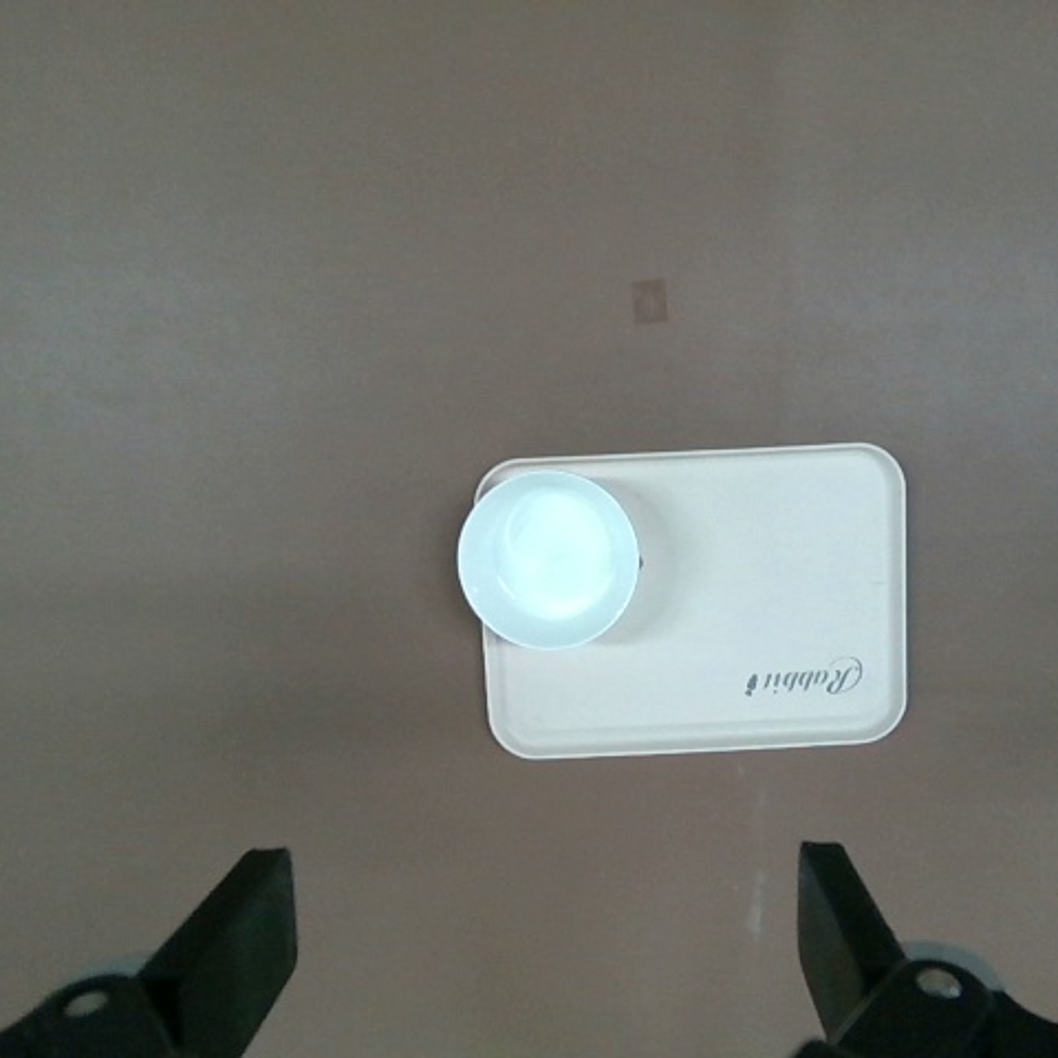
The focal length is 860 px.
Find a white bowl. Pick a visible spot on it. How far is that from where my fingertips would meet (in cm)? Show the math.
Where the fingertips would meet: at (550, 861), depth ≈ 16.4 cm
White bowl: at (549, 563), depth ≈ 60.0 cm
Ahead = object depth − fingertip depth = 60.0 − 16.4 = 43.6 cm
Right of the fingertips ≈ -2.8 cm
Down from the fingertips ≈ -4.5 cm
Distance = √(ahead² + right² + down²) = √(43.6² + (-2.8)² + (-4.5)²) = 43.9 cm
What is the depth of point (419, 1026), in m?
0.656
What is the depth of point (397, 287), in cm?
59.6
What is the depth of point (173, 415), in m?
0.606
